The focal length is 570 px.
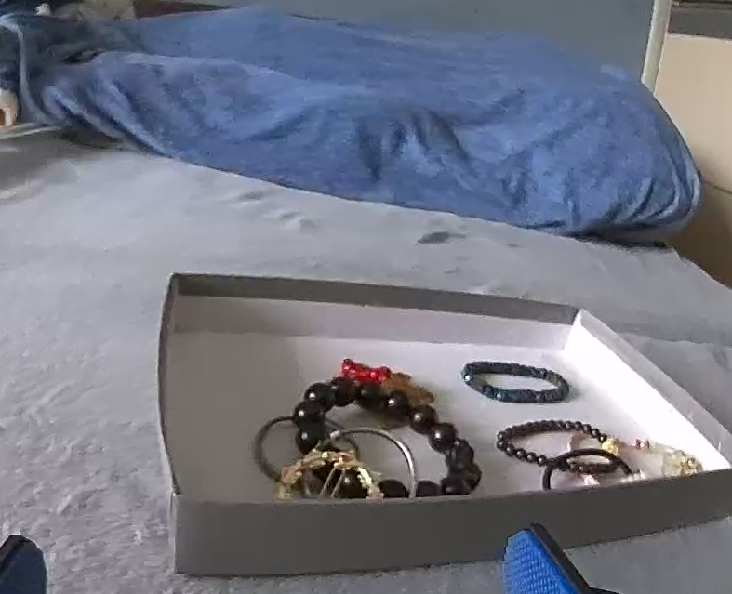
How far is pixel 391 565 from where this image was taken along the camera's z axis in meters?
0.18

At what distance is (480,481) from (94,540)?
0.17 metres

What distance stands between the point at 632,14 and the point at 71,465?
225.0 cm

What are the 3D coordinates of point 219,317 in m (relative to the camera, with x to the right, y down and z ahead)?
(-0.084, 0.011, 0.325)

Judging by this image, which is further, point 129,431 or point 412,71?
point 412,71

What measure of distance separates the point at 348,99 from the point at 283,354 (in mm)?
743

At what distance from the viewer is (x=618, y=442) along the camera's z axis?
298 mm

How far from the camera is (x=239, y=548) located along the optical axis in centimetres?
16.1

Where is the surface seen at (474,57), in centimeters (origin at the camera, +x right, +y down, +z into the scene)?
(24.7, -52.1, 115.5)

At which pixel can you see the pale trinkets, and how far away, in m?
[664, 459], 0.291 m

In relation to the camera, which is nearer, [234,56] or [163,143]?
[163,143]

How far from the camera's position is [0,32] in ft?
2.45

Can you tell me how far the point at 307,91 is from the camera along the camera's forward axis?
37.48 inches

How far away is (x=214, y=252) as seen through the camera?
0.47 m

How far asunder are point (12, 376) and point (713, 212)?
1872 millimetres

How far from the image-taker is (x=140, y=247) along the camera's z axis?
1.475ft

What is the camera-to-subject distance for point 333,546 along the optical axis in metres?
0.17

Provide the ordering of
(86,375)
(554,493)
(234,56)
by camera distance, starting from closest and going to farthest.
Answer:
1. (554,493)
2. (86,375)
3. (234,56)
